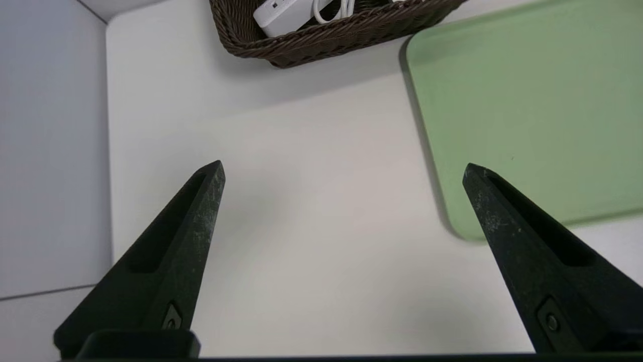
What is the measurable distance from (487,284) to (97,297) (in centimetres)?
36.7

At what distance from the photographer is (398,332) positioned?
1.149 feet

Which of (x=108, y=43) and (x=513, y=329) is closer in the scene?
(x=513, y=329)

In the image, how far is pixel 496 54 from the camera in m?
0.394

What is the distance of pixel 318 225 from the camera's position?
39.0 cm

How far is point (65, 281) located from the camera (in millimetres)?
368

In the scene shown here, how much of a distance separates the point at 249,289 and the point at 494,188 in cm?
34.2

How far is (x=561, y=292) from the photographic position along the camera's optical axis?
0.074 metres

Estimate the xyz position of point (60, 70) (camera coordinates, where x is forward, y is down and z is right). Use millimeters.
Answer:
(417, -147, -339)

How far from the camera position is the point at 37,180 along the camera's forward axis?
359 mm

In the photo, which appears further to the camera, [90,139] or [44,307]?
[90,139]

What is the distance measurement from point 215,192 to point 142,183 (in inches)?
15.46

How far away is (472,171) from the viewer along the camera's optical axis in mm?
117

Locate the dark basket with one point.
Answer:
[322, 43]

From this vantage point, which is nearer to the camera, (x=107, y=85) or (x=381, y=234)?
(x=381, y=234)

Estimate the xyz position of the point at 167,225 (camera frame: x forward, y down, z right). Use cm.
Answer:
(8.9, 1.2, -4.2)

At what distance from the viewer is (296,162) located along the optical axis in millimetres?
413

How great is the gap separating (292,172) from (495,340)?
11.39 inches
